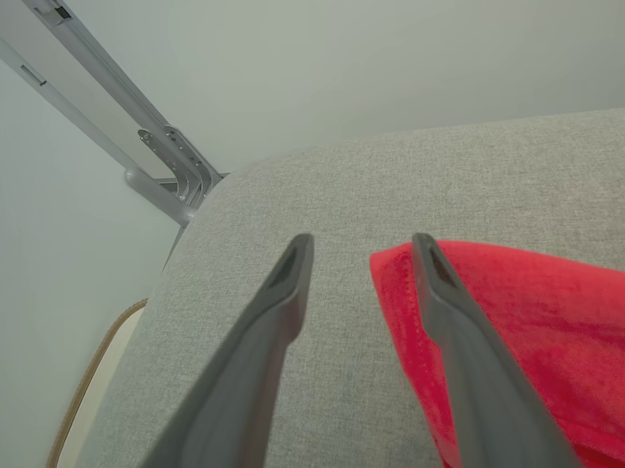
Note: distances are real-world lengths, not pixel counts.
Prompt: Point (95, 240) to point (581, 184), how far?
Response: 68.7 centimeters

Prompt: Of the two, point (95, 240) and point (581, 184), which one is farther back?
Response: Point (95, 240)

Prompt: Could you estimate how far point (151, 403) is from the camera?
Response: 23.8 centimeters

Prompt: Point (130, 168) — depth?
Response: 67.5 centimeters

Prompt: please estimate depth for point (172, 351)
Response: 25.6 centimeters

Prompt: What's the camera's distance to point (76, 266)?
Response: 57.0 centimeters

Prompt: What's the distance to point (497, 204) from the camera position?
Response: 20.7 centimeters

